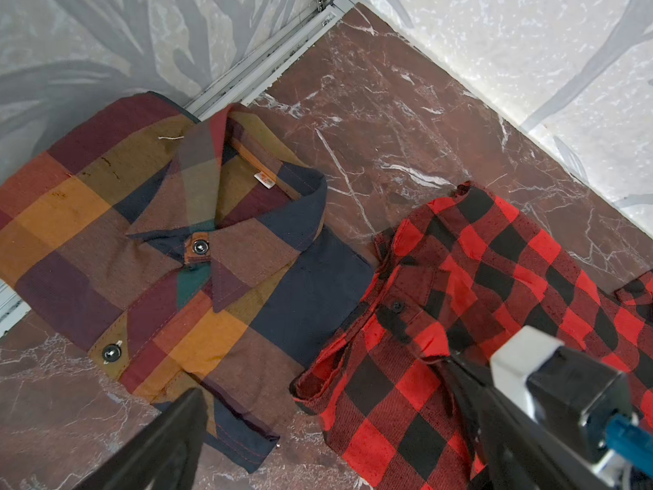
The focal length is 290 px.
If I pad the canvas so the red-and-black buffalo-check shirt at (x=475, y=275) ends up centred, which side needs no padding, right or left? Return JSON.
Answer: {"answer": "left"}
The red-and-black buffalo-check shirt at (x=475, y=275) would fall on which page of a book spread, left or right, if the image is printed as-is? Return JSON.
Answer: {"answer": "right"}
